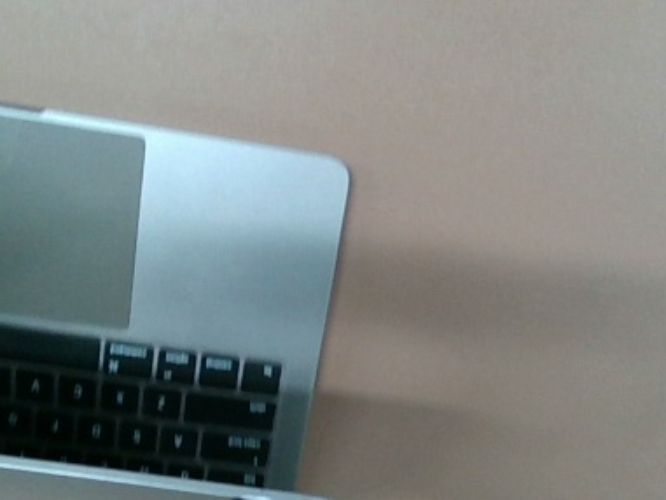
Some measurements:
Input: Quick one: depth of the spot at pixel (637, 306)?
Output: Approximately 31.1cm.
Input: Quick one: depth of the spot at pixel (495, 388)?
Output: Approximately 31.6cm.
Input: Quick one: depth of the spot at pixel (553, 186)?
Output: Approximately 29.8cm.
